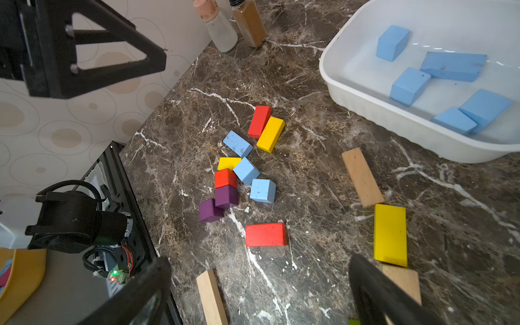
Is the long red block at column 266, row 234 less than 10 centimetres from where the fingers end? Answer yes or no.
No.
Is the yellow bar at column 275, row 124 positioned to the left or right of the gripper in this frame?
right
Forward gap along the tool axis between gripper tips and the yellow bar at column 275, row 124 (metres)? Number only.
0.262
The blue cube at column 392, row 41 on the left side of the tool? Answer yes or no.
No.
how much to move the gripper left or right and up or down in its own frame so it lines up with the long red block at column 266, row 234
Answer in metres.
right: 0.010 and down: 0.122
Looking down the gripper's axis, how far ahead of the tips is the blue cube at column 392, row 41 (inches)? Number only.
10.2
